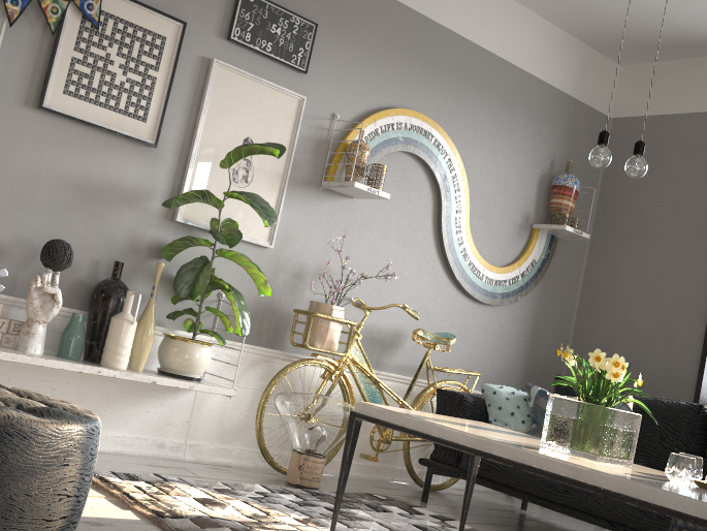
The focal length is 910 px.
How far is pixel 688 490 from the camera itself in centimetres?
263

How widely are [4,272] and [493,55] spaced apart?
331cm

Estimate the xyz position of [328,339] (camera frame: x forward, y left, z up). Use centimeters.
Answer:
(459, 13, -37)

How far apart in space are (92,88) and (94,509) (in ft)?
6.12

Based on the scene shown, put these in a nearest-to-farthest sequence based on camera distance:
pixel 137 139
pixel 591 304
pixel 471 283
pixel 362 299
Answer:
pixel 137 139 < pixel 362 299 < pixel 471 283 < pixel 591 304

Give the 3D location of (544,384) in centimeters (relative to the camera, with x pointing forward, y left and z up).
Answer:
(615, -126, -79)

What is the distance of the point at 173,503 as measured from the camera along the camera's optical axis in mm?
3230

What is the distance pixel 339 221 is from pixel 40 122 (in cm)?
171

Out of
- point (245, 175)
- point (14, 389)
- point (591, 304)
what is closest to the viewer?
point (14, 389)

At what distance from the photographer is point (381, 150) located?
5.02 m

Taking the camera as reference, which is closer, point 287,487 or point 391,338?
point 287,487

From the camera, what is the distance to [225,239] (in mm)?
4020

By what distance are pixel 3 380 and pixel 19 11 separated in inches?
60.6

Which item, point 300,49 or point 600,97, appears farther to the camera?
point 600,97

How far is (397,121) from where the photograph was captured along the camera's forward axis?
509 cm

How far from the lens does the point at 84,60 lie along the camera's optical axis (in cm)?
389

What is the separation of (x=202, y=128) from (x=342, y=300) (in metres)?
1.15

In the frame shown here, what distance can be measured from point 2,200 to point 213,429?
1.52 meters

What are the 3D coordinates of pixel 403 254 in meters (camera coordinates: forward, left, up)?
(5.23, -0.28, 0.06)

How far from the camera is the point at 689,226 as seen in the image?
582 centimetres

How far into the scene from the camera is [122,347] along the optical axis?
381 centimetres

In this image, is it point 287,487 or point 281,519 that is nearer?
point 281,519

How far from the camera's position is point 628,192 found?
244 inches
